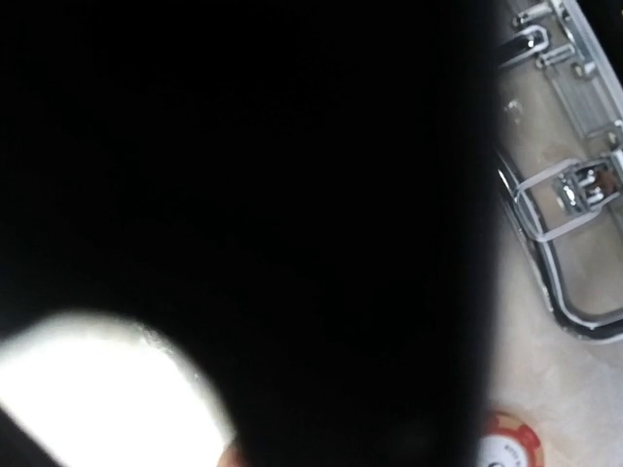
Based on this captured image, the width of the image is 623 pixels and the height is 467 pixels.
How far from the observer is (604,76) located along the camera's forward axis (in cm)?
13.3

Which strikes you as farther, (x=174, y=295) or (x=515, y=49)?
(x=174, y=295)

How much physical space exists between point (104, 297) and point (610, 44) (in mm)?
191

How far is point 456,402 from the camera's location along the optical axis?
0.570 feet

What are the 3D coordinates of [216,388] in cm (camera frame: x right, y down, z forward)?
(-3.3, 5.6, 17.4)

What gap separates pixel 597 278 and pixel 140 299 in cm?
16.5

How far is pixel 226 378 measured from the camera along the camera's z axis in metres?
0.174

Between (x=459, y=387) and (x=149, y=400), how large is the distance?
4.50 inches

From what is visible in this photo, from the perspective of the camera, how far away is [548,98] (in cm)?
16.5

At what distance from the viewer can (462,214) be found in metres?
0.175

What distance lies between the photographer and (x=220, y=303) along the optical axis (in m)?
0.171

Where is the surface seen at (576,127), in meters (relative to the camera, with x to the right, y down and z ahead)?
(0.096, -0.038, 0.161)

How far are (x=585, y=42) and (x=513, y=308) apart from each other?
91 millimetres

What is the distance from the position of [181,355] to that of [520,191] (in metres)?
0.131

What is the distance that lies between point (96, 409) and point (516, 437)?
0.149 meters

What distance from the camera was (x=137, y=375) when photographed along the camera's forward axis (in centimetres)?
17.3

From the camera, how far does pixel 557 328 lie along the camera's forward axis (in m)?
0.163

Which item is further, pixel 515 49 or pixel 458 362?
pixel 458 362

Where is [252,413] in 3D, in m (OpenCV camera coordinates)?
(-0.020, 0.065, 0.174)

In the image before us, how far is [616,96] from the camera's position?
13.2cm
